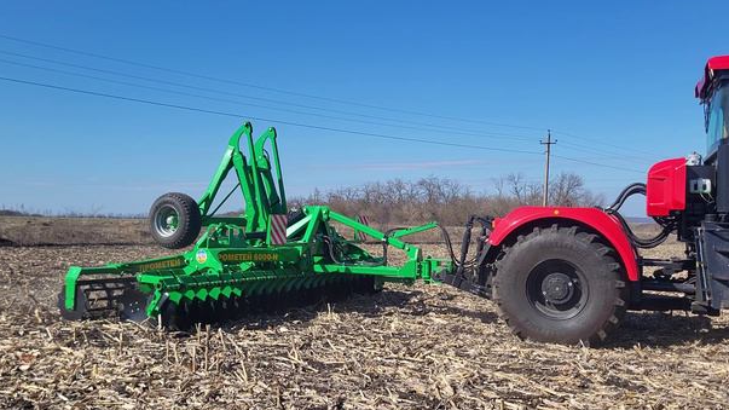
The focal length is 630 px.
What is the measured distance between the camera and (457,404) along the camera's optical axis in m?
4.28

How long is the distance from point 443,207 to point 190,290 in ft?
108

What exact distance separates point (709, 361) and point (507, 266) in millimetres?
1941

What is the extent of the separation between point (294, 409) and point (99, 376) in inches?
64.7

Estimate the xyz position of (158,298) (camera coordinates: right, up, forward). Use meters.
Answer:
(-2.07, -0.94, 6.32)

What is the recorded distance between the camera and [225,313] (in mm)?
7075

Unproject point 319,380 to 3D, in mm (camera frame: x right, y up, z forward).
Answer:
(-344, -1347, 4829)

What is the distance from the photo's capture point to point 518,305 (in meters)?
6.13

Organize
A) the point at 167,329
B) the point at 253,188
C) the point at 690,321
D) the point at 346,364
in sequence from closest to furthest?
the point at 346,364
the point at 167,329
the point at 690,321
the point at 253,188

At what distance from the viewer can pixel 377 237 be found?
323 inches

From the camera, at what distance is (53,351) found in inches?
213

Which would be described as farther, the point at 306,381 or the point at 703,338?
the point at 703,338

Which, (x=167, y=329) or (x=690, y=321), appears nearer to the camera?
(x=167, y=329)

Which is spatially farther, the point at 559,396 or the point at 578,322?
the point at 578,322

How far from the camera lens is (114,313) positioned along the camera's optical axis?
692 centimetres

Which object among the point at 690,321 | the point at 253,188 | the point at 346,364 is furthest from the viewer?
the point at 253,188

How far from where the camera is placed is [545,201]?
35.0m

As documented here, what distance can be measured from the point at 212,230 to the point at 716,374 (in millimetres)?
5669

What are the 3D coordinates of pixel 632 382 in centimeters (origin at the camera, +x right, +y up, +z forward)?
(206, -136, 483)

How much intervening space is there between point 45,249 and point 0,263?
4098mm

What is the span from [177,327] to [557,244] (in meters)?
3.87

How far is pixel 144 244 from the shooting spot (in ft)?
73.4

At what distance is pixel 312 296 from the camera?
8611 millimetres
